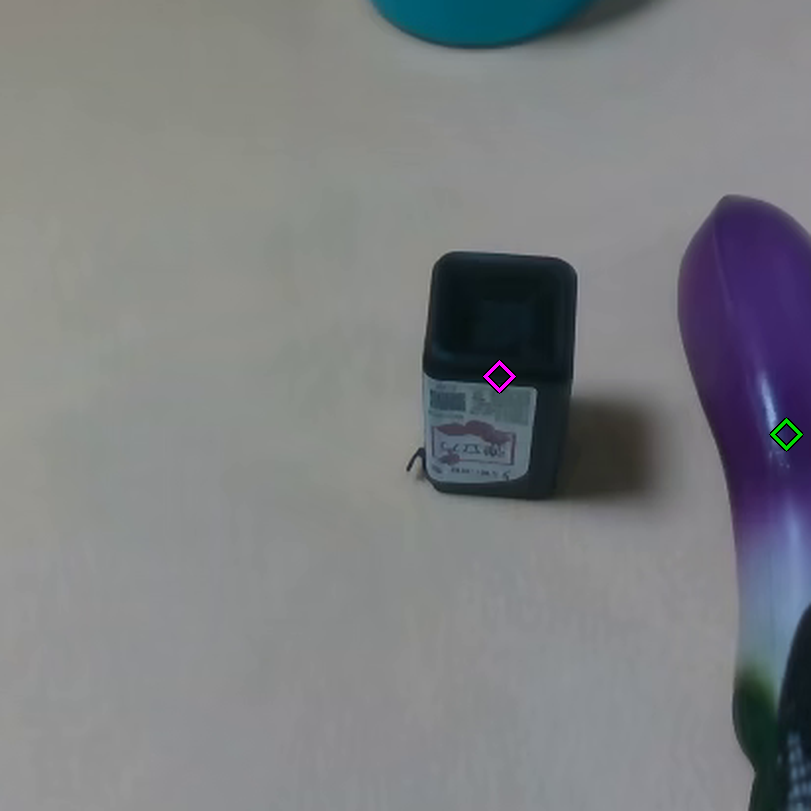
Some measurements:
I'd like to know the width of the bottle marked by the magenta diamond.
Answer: approx. 0.043m
